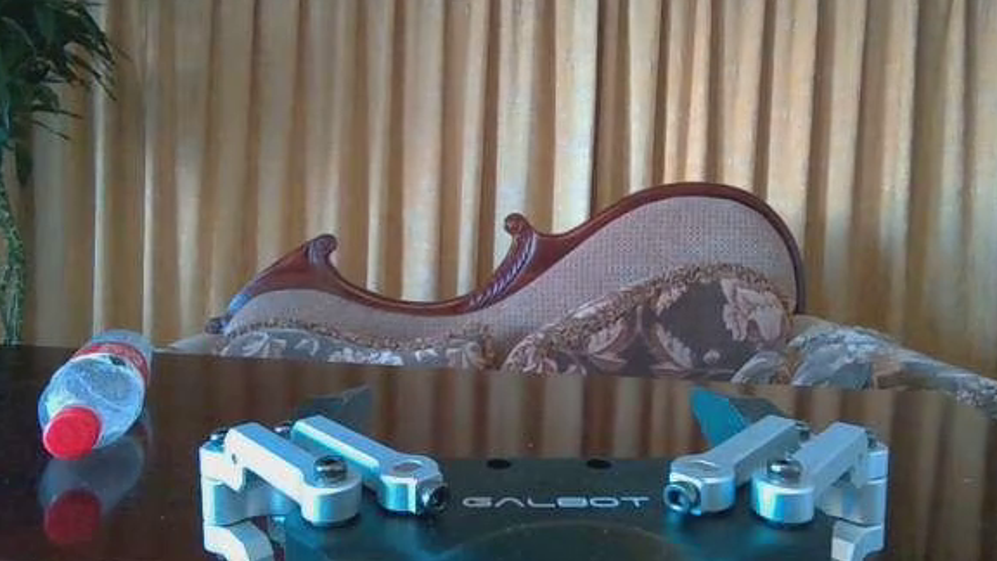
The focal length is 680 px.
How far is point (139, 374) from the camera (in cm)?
54.2
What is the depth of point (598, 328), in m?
1.674
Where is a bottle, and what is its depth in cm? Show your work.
Location: (94, 395)
Edge pixels: (66, 363), (128, 425)
Apparent span = √((128 − 66)² + (425 − 363)²) = 88 px
Physical span ≈ 6.8 cm
Distance from the camera = focal length × physical span / apparent span = 680 × 6.8 / 88 = 52.5 cm
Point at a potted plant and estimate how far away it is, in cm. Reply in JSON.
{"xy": [28, 40], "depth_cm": 188.1}
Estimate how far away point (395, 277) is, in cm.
253.3
